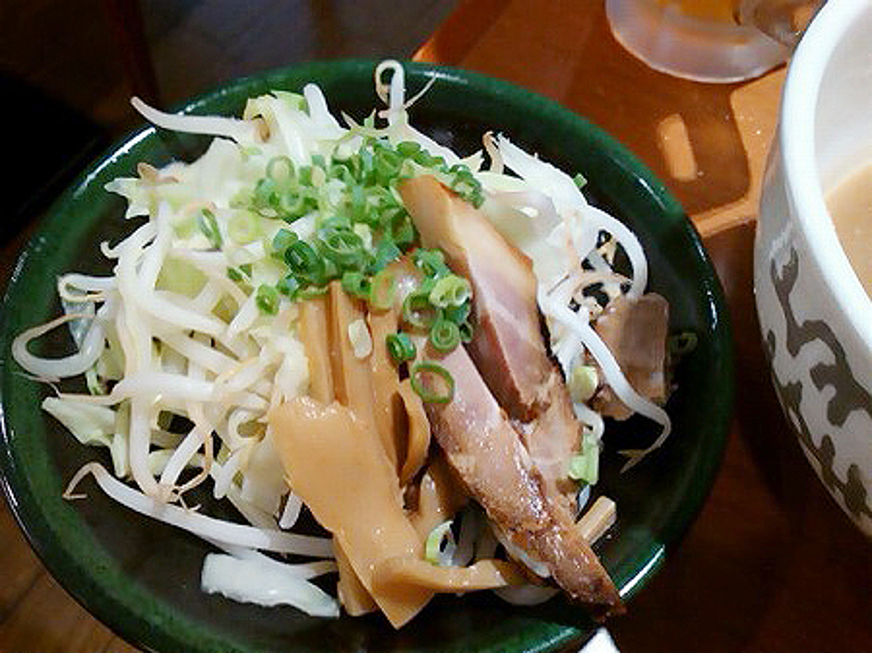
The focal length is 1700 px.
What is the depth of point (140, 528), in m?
0.427
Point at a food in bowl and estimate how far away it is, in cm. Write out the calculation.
Location: (369, 359)
Endpoints: (61, 283), (665, 429)
Apparent size = sqrt((665 - 61)^2 + (429 - 283)^2) = 621 px
Physical size: about 16.0 cm
Depth = focal length * physical size / apparent size = 1700 * 16.0 / 621 = 43.8 cm
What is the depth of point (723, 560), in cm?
43.1
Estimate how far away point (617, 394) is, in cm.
43.7
